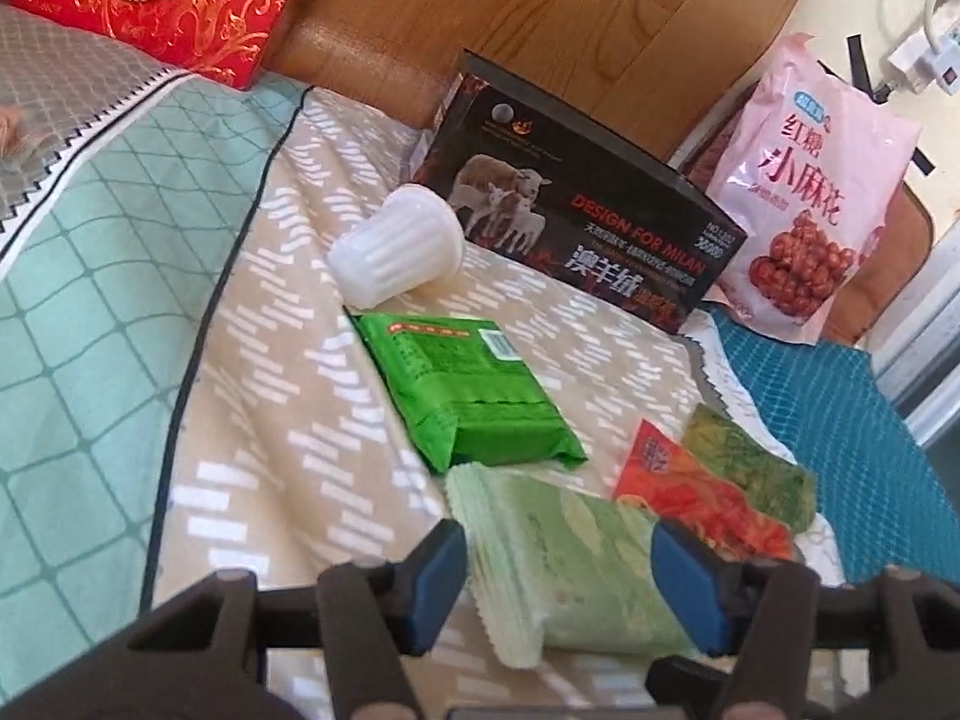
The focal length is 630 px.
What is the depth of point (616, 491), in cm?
23.8
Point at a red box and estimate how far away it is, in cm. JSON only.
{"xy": [214, 28], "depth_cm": 29.4}
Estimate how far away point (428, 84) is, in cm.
45.0
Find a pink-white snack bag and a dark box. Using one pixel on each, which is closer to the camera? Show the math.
Pink-white snack bag: pixel (811, 168), depth ≈ 43.7 cm
Dark box: pixel (536, 180), depth ≈ 32.0 cm
Depths: 32.0 < 43.7
Closer: dark box
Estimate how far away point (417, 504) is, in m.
0.177
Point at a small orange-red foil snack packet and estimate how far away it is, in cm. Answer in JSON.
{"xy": [662, 475], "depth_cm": 26.1}
